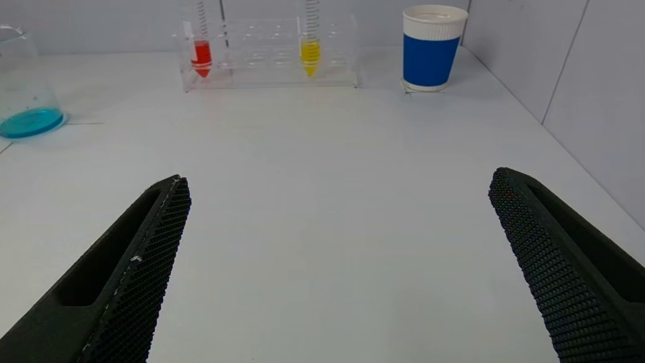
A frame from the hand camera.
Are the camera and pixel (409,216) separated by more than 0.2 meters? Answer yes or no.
Yes
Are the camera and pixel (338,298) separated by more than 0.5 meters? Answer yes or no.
No
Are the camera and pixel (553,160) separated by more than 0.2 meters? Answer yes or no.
Yes
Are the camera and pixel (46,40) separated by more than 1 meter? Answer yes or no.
No
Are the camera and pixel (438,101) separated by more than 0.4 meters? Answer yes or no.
Yes
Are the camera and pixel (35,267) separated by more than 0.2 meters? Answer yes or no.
Yes
